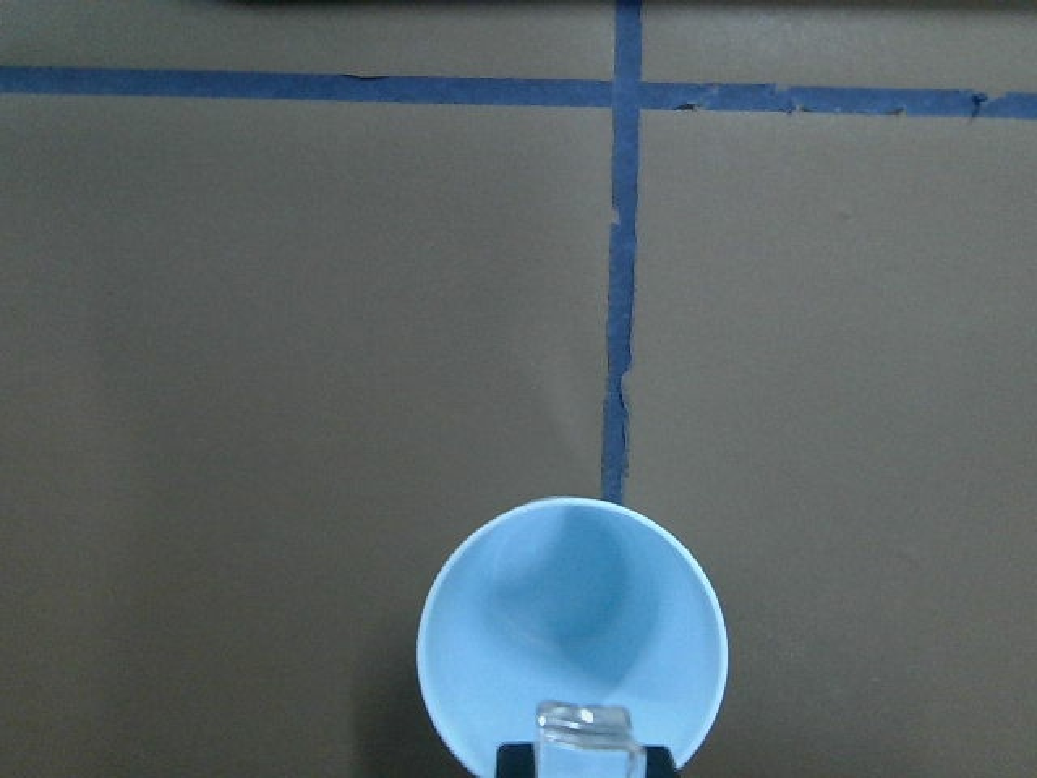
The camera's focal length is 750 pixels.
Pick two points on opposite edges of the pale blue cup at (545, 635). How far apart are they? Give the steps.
Real size ~ 7.6 cm
Endpoints: (418, 643), (724, 625)
Size in pixels = sqrt((724 - 418)**2 + (643 - 625)**2) = 307 px
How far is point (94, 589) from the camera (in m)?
0.27
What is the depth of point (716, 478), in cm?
26.8
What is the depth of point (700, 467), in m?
0.27
